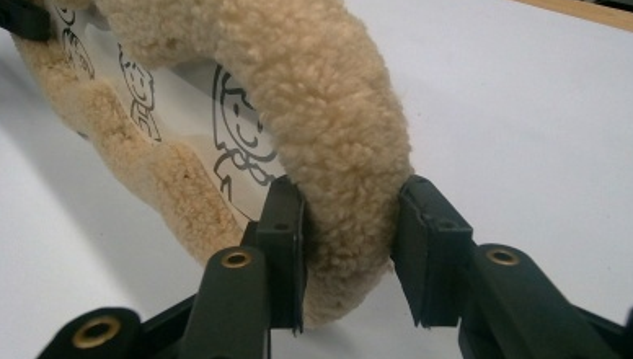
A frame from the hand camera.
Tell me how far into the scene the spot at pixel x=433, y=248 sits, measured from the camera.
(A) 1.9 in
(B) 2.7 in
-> B
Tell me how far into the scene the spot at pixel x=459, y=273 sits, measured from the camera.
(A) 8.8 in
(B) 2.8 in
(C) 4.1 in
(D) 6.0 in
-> B
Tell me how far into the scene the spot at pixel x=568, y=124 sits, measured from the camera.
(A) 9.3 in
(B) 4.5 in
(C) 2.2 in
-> A
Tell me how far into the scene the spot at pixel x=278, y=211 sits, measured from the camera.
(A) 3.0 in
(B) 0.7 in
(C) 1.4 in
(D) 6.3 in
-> A
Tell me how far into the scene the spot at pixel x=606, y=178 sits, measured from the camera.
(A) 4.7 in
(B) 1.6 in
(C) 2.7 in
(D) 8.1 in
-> D
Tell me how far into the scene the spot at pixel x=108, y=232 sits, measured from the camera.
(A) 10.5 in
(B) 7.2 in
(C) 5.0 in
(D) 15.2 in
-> B
